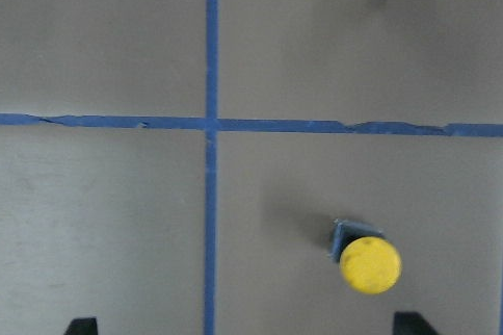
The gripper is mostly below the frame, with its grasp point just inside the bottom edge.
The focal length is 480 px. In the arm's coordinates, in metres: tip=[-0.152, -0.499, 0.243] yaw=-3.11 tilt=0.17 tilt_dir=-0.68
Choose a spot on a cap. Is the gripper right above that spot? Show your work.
Cap: pixel (369, 265)
Spot straight below the gripper: (260, 219)
Gap right in the picture ≈ 0.073 m
Gap up in the picture ≈ -0.021 m
Picture right, in the arm's axes = (cos(yaw), sin(yaw)) = (cos(-3.11), sin(-3.11)) = (-1.000, -0.032)
Picture up, in the arm's axes = (-sin(yaw), cos(yaw)) = (0.032, -1.000)
Move = gap right · picture right + gap up · picture up = 0.073 · (-1.000, -0.032) + (-0.021) · (0.032, -1.000) = (-0.074, 0.019) m
Target = tip + move = (-0.152, -0.499) + (-0.074, 0.019) = (-0.226, -0.480) m
Length of the move = √((-0.074)² + 0.019²) = 0.076 m
Lined up (within 0.02 m)? 0.076 ≥ 0.02, so no
